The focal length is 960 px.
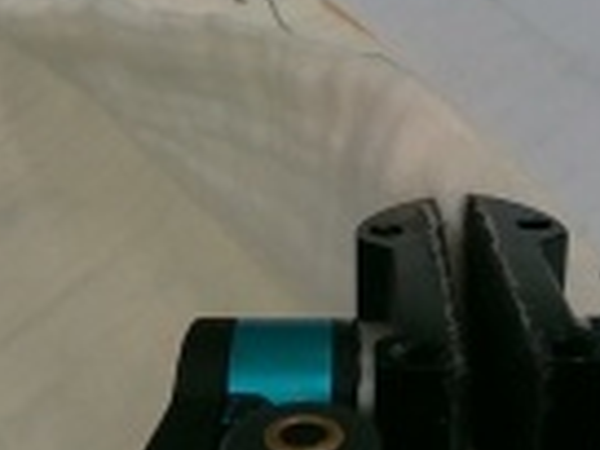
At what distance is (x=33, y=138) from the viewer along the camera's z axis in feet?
0.91

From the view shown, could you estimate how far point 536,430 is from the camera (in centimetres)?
7.7

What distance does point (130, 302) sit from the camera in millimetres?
230

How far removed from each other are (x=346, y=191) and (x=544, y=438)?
0.314 feet

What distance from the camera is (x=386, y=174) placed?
0.16 metres

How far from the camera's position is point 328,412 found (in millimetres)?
71

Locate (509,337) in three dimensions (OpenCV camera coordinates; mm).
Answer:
(19, 10, 87)

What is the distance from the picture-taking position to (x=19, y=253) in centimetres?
25.1

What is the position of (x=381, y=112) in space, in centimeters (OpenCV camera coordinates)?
(1.4, -1.9, 16.1)

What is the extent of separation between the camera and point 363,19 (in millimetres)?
268

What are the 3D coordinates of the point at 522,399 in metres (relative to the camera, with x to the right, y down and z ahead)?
(0.019, 0.015, 0.081)

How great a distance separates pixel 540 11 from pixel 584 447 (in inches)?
7.55

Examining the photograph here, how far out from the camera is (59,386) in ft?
0.73

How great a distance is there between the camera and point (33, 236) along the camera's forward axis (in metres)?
0.25

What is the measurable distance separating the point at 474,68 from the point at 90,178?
0.10m

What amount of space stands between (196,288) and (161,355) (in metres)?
0.02
